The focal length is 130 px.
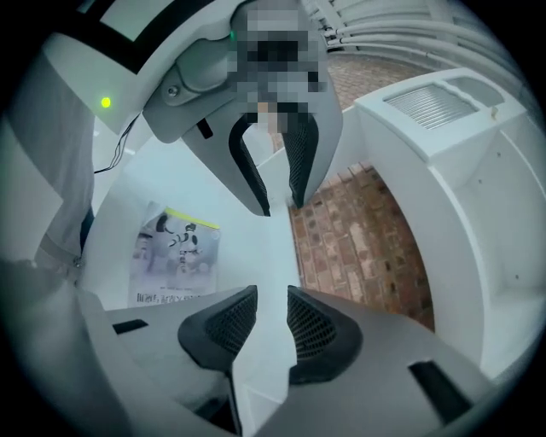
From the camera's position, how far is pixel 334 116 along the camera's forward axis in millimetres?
76

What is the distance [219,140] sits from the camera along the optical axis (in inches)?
3.10

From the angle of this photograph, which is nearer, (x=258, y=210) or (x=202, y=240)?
(x=258, y=210)

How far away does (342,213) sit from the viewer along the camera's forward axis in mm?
526

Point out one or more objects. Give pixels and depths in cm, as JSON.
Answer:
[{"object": "book", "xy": [176, 257], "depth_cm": 22.2}]

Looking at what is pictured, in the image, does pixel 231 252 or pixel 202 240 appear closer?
pixel 202 240

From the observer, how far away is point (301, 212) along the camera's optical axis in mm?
667

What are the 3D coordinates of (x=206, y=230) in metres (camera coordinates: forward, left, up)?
(0.318, 0.174, -0.024)

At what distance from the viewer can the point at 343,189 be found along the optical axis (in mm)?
556

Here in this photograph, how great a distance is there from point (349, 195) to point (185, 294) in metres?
0.667

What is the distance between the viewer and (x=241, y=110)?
2.61 inches

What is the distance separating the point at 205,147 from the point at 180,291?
0.866ft

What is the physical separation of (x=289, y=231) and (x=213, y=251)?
0.342 meters

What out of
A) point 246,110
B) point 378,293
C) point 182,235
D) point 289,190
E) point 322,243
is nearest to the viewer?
point 246,110

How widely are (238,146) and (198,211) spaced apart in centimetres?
29.2

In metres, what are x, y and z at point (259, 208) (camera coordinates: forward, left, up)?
(0.123, 0.012, 0.013)

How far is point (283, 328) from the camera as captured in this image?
40.2 centimetres

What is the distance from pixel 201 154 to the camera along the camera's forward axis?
84 millimetres
